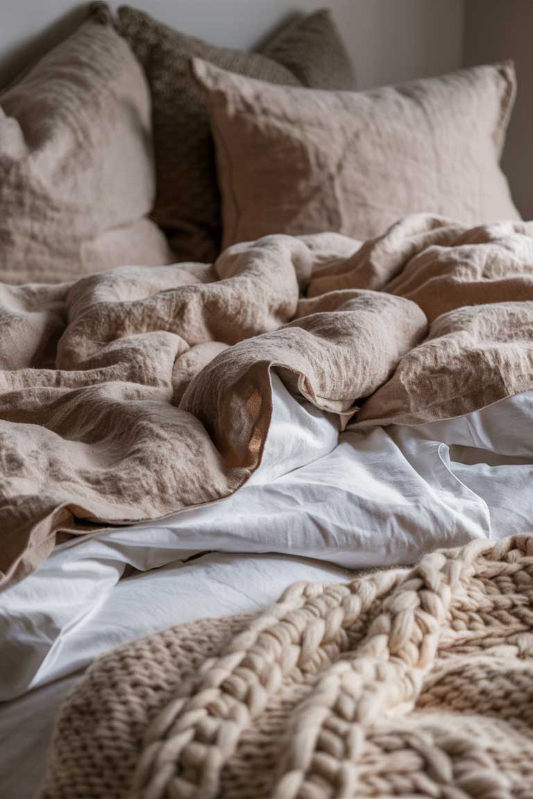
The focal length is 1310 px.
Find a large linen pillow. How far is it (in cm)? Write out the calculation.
Pixel: (359, 152)
Edges: (217, 159), (502, 143)
Apparent size = √((502 - 217)² + (159 - 143)²) = 285 px
True size ≈ 58.7 cm
Depth = focal length × true size / apparent size = 1310 × 58.7 / 285 = 269.8 cm
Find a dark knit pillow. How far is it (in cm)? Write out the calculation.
Pixel: (190, 114)
Edges: (154, 216), (322, 10)
Apparent size = √((322 - 154)² + (216 - 10)²) = 266 px
True size ≈ 55.7 cm
Depth = focal length × true size / apparent size = 1310 × 55.7 / 266 = 274.3 cm
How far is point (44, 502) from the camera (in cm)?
149.1
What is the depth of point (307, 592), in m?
1.464
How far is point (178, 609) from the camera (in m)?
1.488
